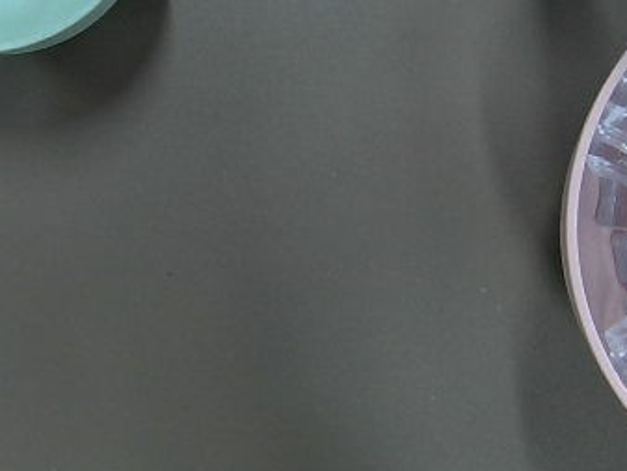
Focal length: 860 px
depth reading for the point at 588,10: 39 centimeters
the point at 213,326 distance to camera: 39 centimeters
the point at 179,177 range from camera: 39 centimeters
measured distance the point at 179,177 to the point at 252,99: 5 centimeters
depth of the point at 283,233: 39 centimeters
